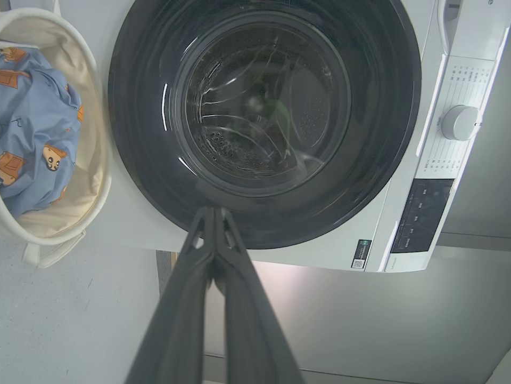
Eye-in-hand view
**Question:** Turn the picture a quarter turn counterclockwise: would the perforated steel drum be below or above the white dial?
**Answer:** below

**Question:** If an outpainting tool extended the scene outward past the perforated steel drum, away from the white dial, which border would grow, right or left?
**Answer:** left

